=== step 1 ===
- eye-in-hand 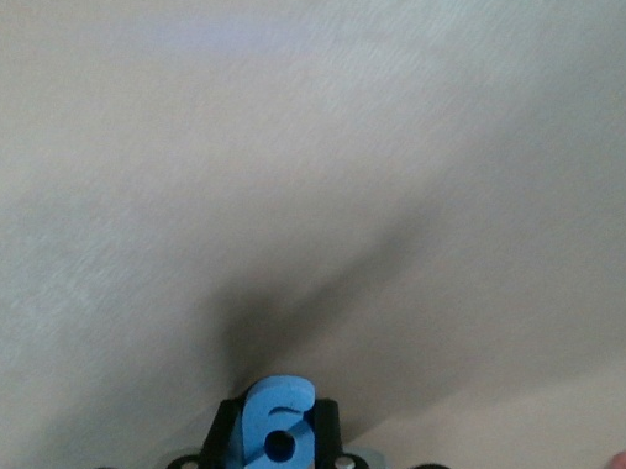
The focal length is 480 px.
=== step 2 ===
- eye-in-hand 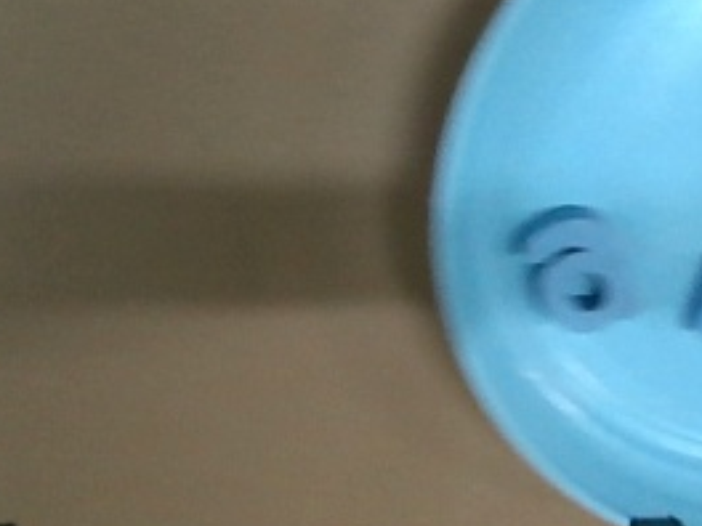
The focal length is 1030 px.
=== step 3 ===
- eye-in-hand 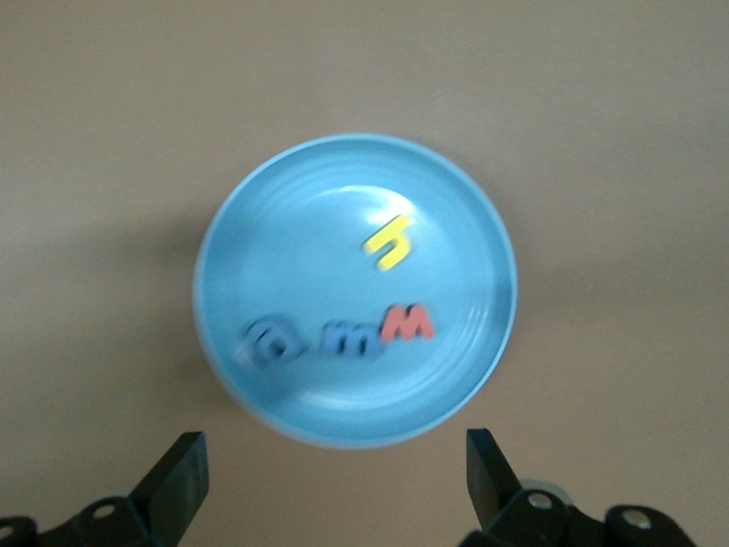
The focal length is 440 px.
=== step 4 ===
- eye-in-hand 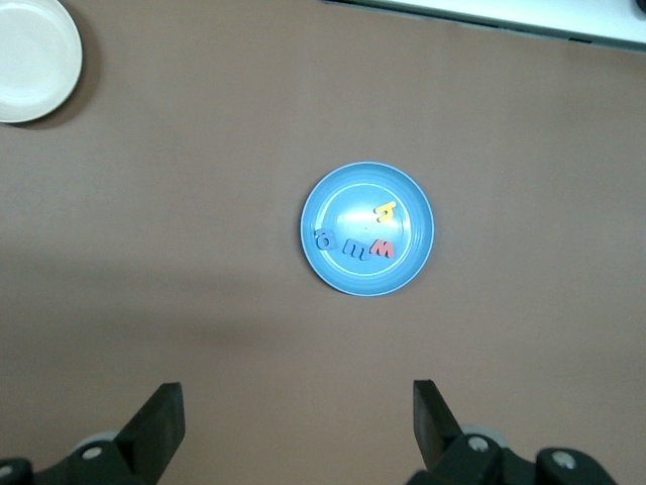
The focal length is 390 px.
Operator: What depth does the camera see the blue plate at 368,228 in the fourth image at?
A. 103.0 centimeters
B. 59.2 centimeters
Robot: B
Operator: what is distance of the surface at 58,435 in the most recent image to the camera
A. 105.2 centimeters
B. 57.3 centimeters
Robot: B
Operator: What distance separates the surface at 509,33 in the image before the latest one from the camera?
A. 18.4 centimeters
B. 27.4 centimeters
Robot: B
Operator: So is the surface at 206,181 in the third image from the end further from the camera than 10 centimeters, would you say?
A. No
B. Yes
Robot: B
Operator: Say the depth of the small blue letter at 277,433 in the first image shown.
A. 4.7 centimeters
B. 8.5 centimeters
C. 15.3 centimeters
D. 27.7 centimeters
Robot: C
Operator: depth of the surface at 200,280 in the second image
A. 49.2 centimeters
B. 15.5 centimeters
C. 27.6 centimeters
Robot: C
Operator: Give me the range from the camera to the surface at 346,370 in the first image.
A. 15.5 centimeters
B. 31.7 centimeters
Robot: A
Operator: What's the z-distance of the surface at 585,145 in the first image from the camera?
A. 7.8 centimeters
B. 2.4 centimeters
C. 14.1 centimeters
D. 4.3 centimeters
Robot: C
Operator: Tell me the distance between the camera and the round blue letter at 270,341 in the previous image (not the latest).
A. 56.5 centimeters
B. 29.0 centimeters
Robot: B
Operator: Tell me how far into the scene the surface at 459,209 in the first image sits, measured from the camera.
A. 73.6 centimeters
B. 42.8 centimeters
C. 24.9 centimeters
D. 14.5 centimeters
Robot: D
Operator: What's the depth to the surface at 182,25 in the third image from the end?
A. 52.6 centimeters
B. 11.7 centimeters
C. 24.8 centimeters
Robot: C
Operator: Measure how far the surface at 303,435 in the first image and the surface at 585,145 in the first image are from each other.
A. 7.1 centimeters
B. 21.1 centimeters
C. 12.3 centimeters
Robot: C
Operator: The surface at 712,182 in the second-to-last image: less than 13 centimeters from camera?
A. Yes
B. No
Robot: B
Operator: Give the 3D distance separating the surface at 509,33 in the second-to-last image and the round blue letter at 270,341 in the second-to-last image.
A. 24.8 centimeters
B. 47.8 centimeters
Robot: A
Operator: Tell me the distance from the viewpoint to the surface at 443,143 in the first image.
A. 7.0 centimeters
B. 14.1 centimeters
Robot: B
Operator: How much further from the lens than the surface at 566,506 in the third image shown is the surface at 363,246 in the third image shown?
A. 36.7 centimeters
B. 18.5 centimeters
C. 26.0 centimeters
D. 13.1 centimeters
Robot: B
